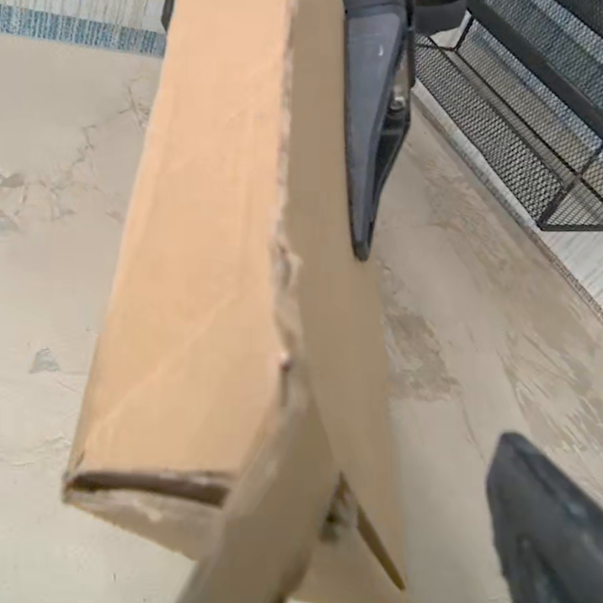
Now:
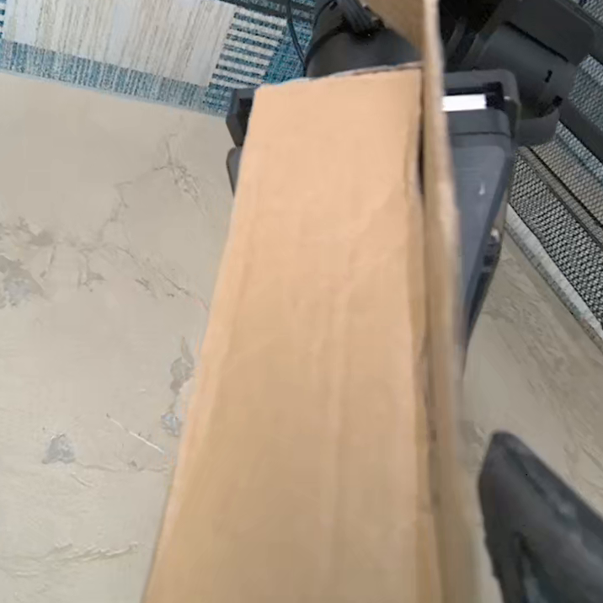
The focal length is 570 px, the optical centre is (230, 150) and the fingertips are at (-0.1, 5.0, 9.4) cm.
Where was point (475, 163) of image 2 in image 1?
[375, 30]
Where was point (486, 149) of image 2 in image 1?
[384, 17]
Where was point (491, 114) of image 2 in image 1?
out of view
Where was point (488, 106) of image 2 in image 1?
out of view
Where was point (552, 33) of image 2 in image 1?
out of view
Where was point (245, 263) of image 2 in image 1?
[166, 140]
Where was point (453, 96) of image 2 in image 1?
out of view
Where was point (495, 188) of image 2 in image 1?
[393, 50]
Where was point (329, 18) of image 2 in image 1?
out of view
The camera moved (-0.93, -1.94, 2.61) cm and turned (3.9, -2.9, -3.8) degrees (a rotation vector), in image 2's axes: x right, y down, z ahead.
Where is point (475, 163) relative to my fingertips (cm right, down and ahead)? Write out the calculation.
Match in image 1: (375, 30)
Lens distortion: small, but non-square pixels can throw off triangulation
Estimated depth ≈ 17.4 cm
Right of the camera = (x − centre x) × depth ÷ focal length = (475 − 230) × 17.4 ÷ 570 = 7.5 cm
Down from the camera = (y − centre y) × depth ÷ focal length = (163 − 150) × 17.4 ÷ 570 = 0.4 cm
From the fingertips = (right, down, depth) − fingertips = (7.5, 0.4, 17.4) − (-0.1, 5.0, 9.4) = (7.6, -4.6, 8.0) cm
Between the fingers? no
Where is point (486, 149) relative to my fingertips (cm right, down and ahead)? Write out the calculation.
Match in image 1: (384, 17)
Lens distortion: small, but non-square pixels can throw off triangulation
Estimated depth ≈ 17.6 cm
Right of the camera = (x − centre x) × depth ÷ focal length = (486 − 230) × 17.6 ÷ 570 = 7.9 cm
Down from the camera = (y − centre y) × depth ÷ focal length = (149 − 150) × 17.6 ÷ 570 = 0.0 cm
From the fingertips = (right, down, depth) − fingertips = (7.9, 0.0, 17.6) − (-0.1, 5.0, 9.4) = (8.0, -5.0, 8.2) cm
Between the fingers? no
